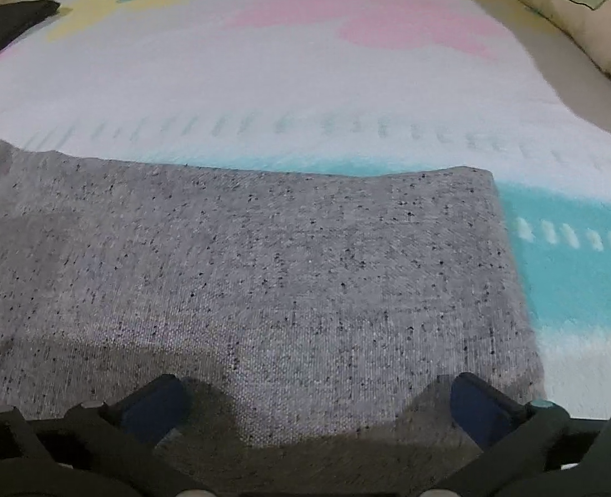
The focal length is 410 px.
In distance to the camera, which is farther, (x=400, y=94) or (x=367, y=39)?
(x=367, y=39)

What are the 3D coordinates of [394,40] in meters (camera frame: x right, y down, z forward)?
(0.081, -0.199, 0.354)

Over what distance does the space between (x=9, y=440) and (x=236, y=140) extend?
0.214 meters

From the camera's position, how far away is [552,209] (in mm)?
209

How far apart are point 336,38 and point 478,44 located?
14.7cm

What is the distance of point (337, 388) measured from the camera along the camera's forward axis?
0.138m

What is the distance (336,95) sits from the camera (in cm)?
28.3

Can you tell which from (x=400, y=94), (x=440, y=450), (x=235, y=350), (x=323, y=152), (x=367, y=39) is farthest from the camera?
(x=367, y=39)

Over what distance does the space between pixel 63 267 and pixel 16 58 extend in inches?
17.18

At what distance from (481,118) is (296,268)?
0.637 feet

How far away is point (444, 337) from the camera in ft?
0.484

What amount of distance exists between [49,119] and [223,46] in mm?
168

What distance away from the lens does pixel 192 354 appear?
0.147 metres

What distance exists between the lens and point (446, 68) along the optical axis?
1.049 feet

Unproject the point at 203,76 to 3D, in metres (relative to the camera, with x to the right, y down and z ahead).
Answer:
(-0.083, -0.140, 0.311)

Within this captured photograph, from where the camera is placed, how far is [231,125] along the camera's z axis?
10.33 inches

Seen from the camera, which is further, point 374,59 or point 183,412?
point 374,59

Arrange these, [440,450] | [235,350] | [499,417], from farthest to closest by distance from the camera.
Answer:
[235,350]
[440,450]
[499,417]

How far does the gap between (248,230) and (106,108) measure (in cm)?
20.1

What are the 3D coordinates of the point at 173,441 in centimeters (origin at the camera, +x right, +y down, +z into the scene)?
(-4.6, 6.5, 12.7)

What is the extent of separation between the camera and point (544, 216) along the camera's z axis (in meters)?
0.205

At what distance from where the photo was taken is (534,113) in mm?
283

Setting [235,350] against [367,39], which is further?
[367,39]
